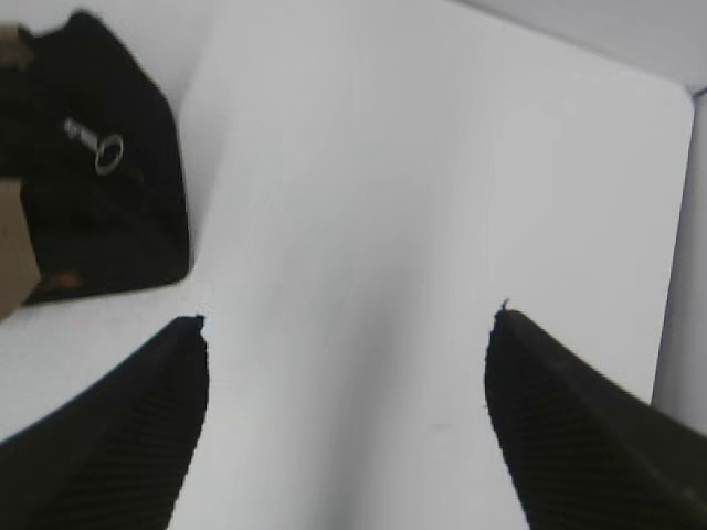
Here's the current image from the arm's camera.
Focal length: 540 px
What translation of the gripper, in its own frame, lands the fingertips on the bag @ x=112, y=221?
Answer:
16.0 cm left; 6.8 cm down; 25.5 cm forward
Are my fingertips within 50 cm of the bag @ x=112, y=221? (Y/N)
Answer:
Y
